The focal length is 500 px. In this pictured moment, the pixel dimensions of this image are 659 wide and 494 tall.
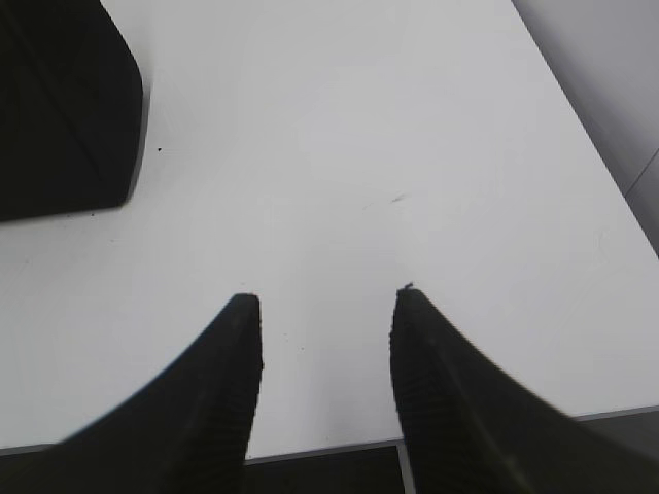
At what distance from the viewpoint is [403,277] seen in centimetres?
34.9

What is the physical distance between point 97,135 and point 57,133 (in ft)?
0.110

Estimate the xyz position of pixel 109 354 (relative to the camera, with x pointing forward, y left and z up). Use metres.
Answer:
(0.336, 0.146, -0.083)

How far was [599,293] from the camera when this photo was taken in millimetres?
335

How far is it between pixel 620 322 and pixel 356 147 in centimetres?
22.3

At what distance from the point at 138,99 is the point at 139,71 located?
0.125 feet

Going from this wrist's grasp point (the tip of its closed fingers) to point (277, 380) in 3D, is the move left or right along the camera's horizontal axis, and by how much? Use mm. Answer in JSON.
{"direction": "left", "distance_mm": 33}

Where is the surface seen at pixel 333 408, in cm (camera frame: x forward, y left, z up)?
(30.8, -0.1, -10.9)

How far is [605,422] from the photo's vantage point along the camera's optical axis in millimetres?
305

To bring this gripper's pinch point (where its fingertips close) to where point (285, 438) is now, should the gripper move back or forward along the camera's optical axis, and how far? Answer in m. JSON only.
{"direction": "forward", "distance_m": 0.180}

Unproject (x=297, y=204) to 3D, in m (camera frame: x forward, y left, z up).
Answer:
(0.385, 0.027, 0.018)

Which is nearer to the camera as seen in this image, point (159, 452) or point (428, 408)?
point (159, 452)

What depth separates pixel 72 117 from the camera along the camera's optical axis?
11.84 inches

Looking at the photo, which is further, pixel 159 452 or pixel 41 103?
pixel 41 103

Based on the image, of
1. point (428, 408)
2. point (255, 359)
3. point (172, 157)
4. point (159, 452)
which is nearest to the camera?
point (159, 452)

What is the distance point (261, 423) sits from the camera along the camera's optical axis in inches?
12.03

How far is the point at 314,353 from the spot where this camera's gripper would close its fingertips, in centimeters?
21.2

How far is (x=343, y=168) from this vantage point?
0.400 metres

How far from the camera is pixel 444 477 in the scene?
0.078m

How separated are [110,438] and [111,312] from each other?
0.312m

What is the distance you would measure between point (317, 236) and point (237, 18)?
10.36 inches

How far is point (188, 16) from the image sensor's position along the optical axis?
1.659ft

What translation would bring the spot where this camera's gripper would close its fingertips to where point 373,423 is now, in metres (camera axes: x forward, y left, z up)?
(0.181, -0.026, -0.091)

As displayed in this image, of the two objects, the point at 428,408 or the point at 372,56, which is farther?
the point at 372,56

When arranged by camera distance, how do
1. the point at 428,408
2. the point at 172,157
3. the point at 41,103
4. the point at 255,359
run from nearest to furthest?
the point at 428,408, the point at 255,359, the point at 41,103, the point at 172,157

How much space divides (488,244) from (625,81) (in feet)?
0.641

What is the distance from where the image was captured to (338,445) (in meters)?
0.296
